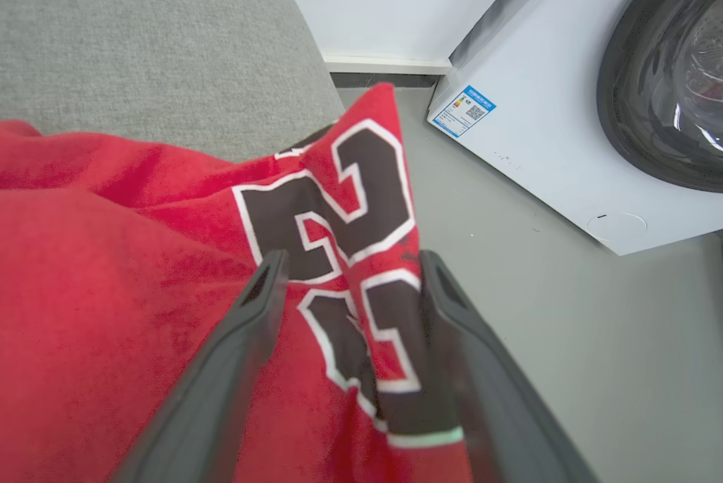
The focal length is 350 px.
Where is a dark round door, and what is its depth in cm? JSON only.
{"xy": [708, 89], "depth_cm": 46.0}
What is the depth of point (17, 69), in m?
0.12
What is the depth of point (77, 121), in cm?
12.7
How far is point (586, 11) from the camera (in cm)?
51.3
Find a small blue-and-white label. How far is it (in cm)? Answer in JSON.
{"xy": [463, 111], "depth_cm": 72.6}
